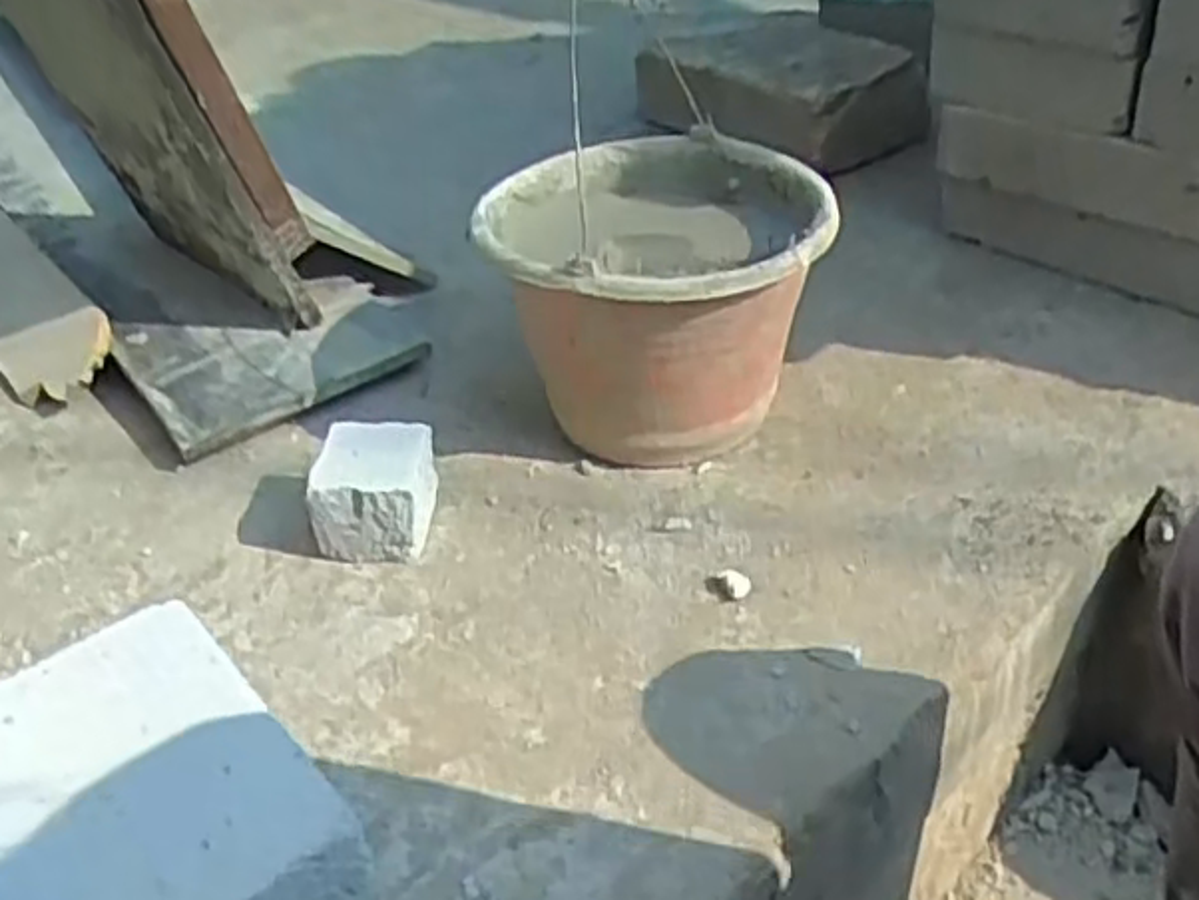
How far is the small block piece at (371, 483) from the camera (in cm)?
91.8
